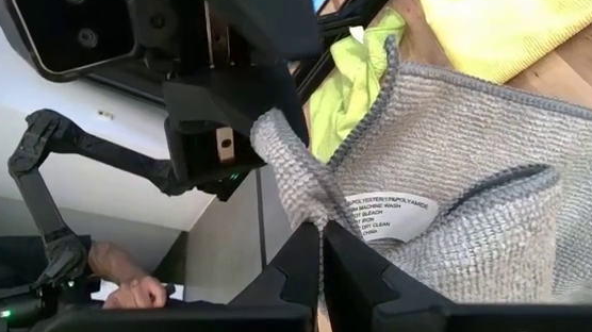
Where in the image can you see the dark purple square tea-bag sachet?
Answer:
I'd need a view that shows the dark purple square tea-bag sachet, and this one doesn't.
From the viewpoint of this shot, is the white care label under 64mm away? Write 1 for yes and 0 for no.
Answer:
0
